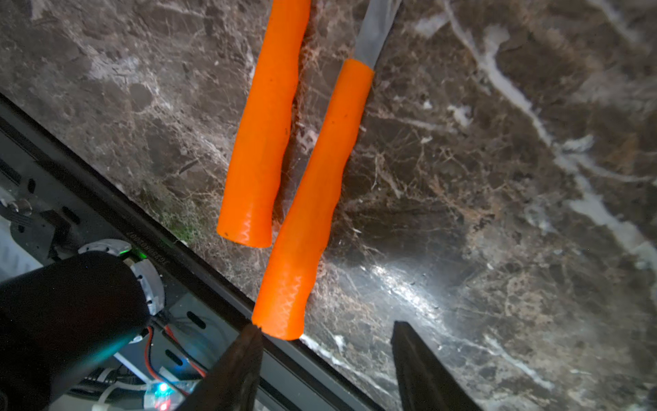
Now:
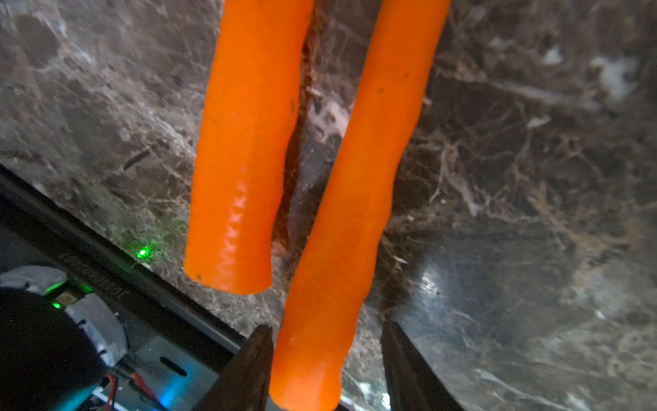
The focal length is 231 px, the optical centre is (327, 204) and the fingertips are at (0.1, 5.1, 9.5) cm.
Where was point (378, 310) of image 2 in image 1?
[345, 271]
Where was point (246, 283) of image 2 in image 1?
[256, 238]
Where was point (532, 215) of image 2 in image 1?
[433, 196]
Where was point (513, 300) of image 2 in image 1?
[433, 258]
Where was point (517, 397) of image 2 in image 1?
[450, 340]
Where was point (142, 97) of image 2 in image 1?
[198, 128]
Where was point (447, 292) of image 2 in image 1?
[388, 253]
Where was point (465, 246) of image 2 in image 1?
[396, 219]
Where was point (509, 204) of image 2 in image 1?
[418, 189]
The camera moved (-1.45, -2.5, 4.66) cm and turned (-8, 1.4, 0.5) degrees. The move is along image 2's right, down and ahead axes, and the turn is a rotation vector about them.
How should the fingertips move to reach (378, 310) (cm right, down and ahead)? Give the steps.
Match in image 1: (345, 271)
Lens distortion: small
With the camera's turn undone = (345, 271) rotated by (8, -1.4, -0.5) degrees = (339, 237)
Shift in y = 237 - 310 = -73 px
Pixels from centre = 237 - 204 = 33 px
Depth = (focal length * move down - pixels from centre * move ahead) / shift = (231 * (-2.5) - 33 * 4.66) / (-73) = (-577.5 - 153.78) / (-73) = -731.28 / (-73) = 10.0 cm
Right of the camera ~ 2.2 cm
Down from the camera ~ 4.3 cm
Offset = (right, down, depth) - fingertips = (2.2, 4.3, 10.0) - (0.1, 5.1, 9.5) = (2.1, -0.8, 0.5) cm
If I closed now, would that point be between the fingertips? maybe
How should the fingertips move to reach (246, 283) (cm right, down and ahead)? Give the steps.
Match in image 1: (256, 238)
Lens distortion: small
With the camera's turn undone = (256, 238) rotated by (8, -1.4, -0.5) degrees = (251, 206)
Shift in y = 206 - 283 = -77 px
Pixels from centre = 206 - 204 = 2 px
Depth = (focal length * move down - pixels from centre * move ahead) / shift = (231 * (-2.5) - 2 * 4.66) / (-77) = (-577.5 - 9.32) / (-77) = -586.82 / (-77) = 7.6 cm
Right of the camera ~ -2.7 cm
Down from the camera ~ 2.4 cm
Offset = (right, down, depth) - fingertips = (-2.7, 2.4, 7.6) - (0.1, 5.1, 9.5) = (-2.8, -2.7, -1.9) cm
If I closed now, would that point be between the fingertips? no
